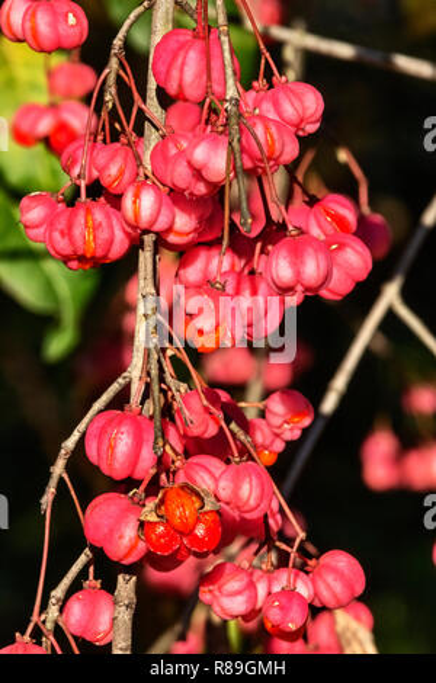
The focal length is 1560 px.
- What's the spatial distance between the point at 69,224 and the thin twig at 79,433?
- That's roughly 3.4 centimetres.
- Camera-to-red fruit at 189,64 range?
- 24.0 centimetres or so.
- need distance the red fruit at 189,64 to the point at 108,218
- Around 3.0 centimetres.
